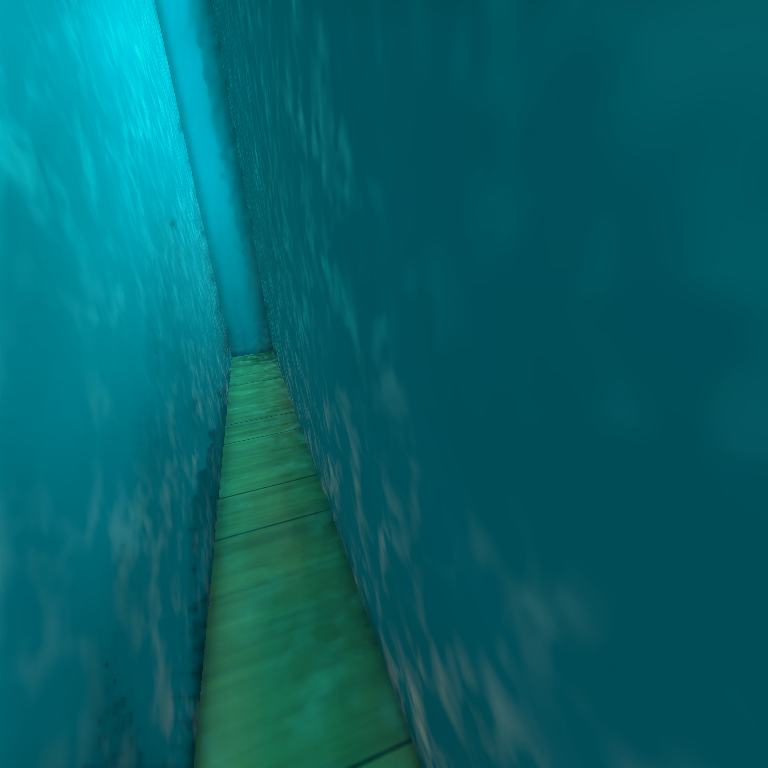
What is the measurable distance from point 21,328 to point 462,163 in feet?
0.87

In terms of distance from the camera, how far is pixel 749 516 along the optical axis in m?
0.07

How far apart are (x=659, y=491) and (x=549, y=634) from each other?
0.07 metres

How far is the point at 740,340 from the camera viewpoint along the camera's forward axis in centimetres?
6.1

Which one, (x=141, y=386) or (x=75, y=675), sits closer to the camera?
(x=75, y=675)

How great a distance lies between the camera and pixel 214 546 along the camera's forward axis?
662mm

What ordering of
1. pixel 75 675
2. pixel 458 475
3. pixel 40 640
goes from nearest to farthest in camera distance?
1. pixel 458 475
2. pixel 40 640
3. pixel 75 675

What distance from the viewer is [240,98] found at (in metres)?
0.97

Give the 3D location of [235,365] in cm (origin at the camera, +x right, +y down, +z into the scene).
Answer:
(-67.1, -8.4, 179.0)

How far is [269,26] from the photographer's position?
0.40 meters

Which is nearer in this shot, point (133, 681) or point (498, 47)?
point (498, 47)

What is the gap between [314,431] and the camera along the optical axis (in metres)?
0.74

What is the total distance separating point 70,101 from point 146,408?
12.30 inches

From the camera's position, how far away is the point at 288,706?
417mm

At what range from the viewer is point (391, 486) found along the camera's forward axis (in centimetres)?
27.8

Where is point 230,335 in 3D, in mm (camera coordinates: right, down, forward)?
(-743, -235, 1917)

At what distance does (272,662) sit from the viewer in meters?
0.46

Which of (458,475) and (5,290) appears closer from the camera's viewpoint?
(458,475)

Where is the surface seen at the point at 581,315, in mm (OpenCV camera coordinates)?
(45, -16, 90)

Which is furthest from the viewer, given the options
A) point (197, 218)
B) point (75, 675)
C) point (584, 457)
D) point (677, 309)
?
point (197, 218)

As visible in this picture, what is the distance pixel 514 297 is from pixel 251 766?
0.49 meters

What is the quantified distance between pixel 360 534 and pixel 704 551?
40.8 cm

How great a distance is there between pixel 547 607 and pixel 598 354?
3.33 inches
